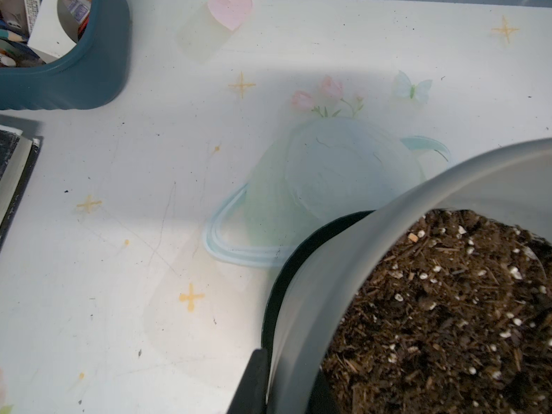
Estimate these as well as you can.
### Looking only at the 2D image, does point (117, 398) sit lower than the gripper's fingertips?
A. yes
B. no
A.

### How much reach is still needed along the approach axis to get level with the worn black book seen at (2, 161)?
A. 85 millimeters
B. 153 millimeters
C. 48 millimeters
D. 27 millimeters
B.

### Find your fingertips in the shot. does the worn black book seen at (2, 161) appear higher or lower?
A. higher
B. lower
A.

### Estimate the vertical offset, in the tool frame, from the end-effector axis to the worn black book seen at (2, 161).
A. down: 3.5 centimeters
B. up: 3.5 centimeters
B.

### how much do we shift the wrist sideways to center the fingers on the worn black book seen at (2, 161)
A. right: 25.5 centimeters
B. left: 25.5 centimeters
B.

